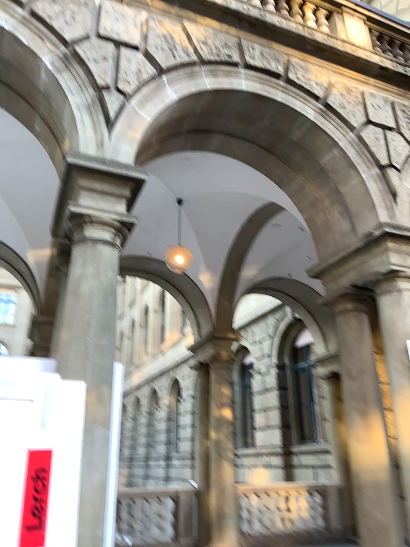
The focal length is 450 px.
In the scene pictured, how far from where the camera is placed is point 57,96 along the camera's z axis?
388 cm

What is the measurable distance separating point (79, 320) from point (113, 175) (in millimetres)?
1130

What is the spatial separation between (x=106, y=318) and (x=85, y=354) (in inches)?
11.1

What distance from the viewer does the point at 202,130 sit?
476cm

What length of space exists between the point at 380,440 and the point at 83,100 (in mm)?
4144

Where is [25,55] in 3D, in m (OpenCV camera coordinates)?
(-1.49, -1.77, 3.80)

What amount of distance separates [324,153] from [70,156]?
2.69 meters

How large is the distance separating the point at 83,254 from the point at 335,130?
3.05 meters

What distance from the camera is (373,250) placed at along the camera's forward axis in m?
4.65

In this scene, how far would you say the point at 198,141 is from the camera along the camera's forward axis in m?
4.84

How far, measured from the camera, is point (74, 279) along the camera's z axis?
3309 millimetres

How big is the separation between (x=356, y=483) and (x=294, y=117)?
12.2 ft

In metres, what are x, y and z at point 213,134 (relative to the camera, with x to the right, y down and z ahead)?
(0.10, -1.41, 4.82)

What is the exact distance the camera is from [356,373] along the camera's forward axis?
4727 millimetres

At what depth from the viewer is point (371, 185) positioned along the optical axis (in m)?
4.77

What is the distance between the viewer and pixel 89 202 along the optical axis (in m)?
3.39

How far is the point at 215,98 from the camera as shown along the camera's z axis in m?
4.54

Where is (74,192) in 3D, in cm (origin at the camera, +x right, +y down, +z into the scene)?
(-99, -58, 348)
